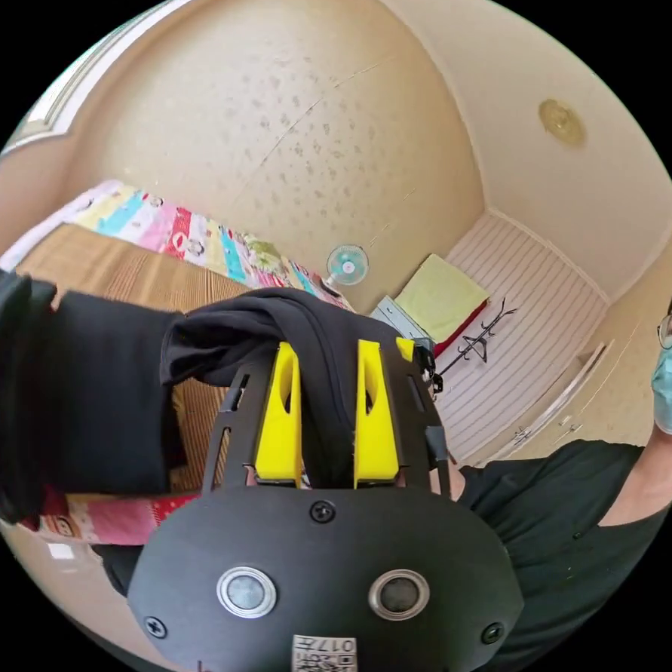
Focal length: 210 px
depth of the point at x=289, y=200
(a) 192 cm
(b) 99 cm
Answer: (a)
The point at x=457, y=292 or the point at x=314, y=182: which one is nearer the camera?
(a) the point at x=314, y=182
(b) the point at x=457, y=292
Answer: (a)
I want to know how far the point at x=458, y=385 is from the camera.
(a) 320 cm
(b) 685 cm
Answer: (a)
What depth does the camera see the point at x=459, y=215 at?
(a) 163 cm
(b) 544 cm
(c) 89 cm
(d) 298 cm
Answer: (d)
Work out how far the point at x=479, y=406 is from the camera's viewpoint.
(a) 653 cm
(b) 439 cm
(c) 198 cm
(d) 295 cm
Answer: (d)
